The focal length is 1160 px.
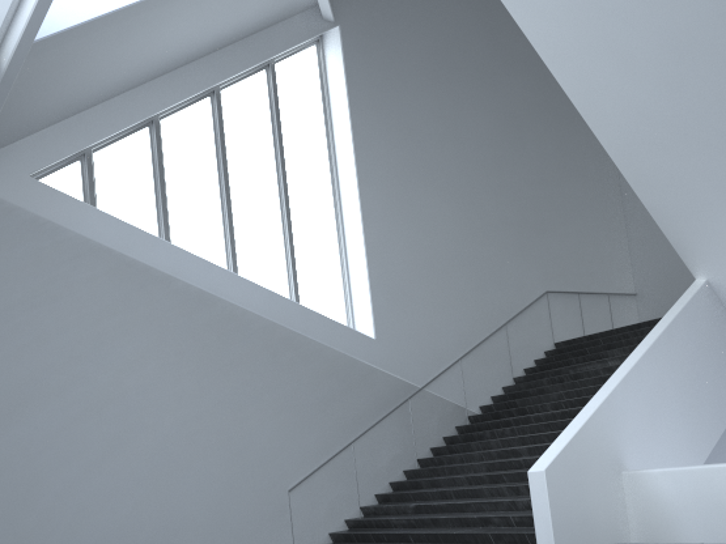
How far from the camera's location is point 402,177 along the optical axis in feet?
72.0

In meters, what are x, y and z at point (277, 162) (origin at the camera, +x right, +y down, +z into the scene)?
(-1.49, -1.93, 20.59)

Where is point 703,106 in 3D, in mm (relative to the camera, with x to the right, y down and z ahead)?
(4035, -1964, 13624)

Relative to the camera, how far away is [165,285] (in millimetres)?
17779

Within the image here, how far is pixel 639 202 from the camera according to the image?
86.9 ft

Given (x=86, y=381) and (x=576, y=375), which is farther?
(x=576, y=375)

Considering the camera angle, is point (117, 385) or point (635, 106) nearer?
point (635, 106)

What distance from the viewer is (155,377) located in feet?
56.9

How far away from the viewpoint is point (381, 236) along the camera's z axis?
835 inches

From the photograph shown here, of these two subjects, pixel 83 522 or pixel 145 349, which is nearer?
pixel 83 522

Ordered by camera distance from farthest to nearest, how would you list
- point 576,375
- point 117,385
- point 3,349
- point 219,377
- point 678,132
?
point 576,375 → point 219,377 → point 117,385 → point 3,349 → point 678,132

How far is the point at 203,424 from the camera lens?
17763 mm

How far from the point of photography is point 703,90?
43.8ft

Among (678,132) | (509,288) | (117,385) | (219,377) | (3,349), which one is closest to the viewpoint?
(678,132)

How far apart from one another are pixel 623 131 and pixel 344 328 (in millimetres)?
6806

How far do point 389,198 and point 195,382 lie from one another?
5710 millimetres

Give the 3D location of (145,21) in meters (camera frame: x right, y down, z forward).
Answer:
(-3.09, -3.58, 16.78)

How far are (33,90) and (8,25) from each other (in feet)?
5.79

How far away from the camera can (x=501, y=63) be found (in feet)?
81.3

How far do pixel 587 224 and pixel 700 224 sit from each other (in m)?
9.76

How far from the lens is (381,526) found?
18.2 metres

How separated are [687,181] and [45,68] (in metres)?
8.68

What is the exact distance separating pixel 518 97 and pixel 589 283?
4363 mm
